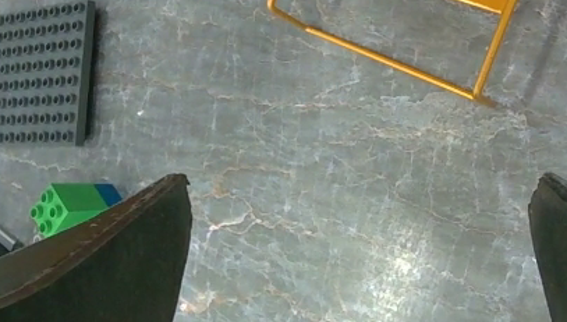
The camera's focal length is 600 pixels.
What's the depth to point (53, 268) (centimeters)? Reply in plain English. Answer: Looking through the camera, point (53, 268) is about 9.5 centimeters away.
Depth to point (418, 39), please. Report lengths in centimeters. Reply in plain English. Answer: From the viewpoint of this photo, point (418, 39) is 38.2 centimeters away.
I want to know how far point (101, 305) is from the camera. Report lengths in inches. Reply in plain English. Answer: From the viewpoint of this photo, point (101, 305) is 4.1 inches away.
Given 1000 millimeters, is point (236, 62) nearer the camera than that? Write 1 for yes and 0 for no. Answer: 1
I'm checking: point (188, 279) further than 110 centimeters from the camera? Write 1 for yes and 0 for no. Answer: 0
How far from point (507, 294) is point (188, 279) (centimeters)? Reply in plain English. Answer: A straight line from point (188, 279) to point (507, 294) would be 24.4 centimeters long.
